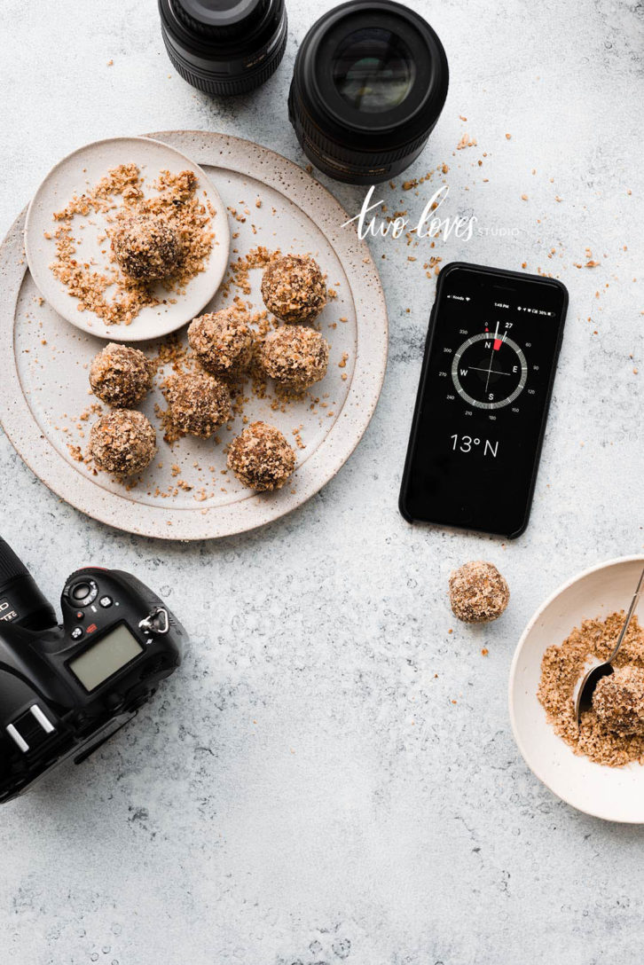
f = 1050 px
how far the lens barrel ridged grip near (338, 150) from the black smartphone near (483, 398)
6.4 inches
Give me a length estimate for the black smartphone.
5.9 inches
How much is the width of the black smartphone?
2.9 inches
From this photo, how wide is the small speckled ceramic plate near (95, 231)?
4.4 inches
